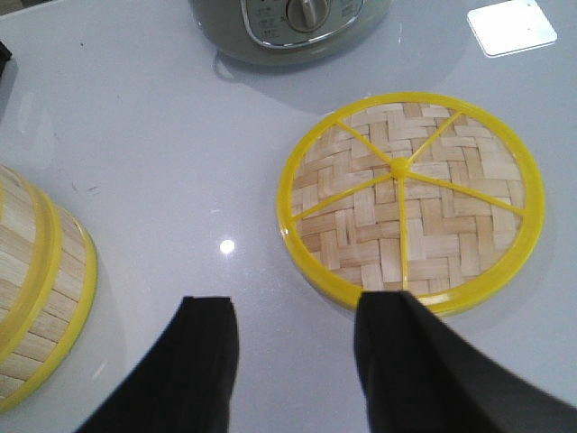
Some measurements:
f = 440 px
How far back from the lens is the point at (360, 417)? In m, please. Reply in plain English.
Maybe 0.318 m.
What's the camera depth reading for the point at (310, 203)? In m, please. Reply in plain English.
0.387 m from the camera.
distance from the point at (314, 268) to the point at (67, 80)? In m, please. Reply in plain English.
Roughly 0.448 m.
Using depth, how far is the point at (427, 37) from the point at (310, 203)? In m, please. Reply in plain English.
~0.259 m
